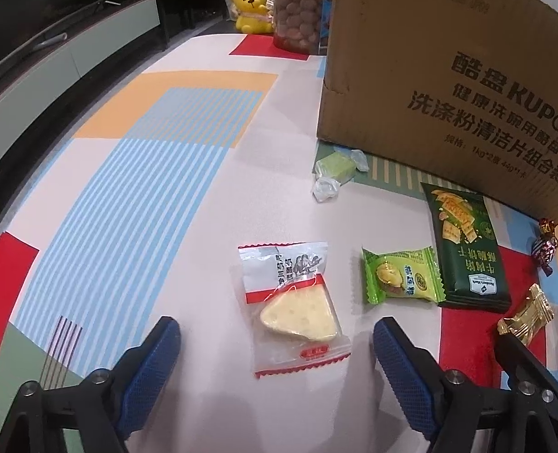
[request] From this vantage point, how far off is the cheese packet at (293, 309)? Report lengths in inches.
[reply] I'd estimate 4.6 inches.
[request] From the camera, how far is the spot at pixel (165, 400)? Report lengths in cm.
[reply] 10.0 centimetres or so.
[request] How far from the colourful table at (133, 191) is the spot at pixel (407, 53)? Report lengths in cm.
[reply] I get 18.5 centimetres.
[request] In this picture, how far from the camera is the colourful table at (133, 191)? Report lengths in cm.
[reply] Roughly 16.8 centimetres from the viewpoint.
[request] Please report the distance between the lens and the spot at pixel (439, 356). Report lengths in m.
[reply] Its depth is about 0.112 metres.
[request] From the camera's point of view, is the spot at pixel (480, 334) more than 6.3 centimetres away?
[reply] Yes
